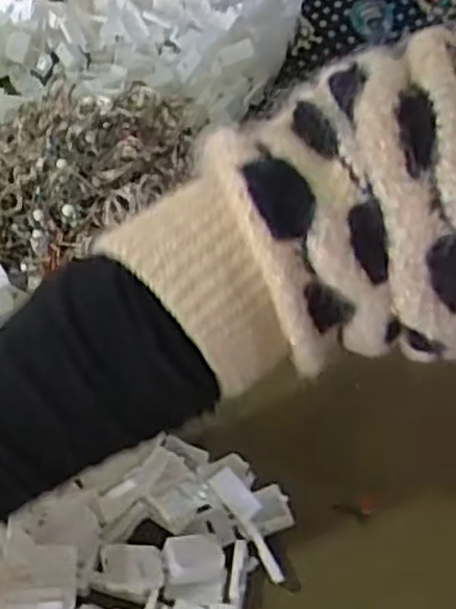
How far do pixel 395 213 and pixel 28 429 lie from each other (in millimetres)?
137

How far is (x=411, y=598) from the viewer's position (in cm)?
36.2

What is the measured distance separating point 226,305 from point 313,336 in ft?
0.126

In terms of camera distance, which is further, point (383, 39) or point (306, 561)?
point (383, 39)

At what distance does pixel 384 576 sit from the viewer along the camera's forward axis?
36.9 cm

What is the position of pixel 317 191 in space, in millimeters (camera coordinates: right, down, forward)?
(28, -37, 259)

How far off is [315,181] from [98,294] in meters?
0.080

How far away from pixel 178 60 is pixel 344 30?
130mm

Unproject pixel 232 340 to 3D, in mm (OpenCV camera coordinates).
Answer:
(1, 13, 272)

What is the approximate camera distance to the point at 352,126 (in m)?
0.255

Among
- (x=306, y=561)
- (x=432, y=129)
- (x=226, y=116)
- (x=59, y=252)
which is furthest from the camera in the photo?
(x=226, y=116)

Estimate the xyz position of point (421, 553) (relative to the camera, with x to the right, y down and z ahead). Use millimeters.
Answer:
(89, 116, 377)

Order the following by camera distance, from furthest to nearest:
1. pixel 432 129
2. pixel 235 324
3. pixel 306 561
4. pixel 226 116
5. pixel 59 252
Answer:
pixel 226 116
pixel 59 252
pixel 306 561
pixel 235 324
pixel 432 129

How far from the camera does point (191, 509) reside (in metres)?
0.372

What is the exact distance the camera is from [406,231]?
24.5 centimetres

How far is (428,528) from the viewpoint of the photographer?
386 millimetres

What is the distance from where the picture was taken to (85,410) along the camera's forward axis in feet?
0.862

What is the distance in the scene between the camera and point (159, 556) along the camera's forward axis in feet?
1.157

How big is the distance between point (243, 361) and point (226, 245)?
4.6 centimetres

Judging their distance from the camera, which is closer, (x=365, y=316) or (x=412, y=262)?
(x=412, y=262)

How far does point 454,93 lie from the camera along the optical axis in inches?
9.68

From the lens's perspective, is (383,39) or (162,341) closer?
(162,341)

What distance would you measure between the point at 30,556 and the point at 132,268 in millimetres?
151
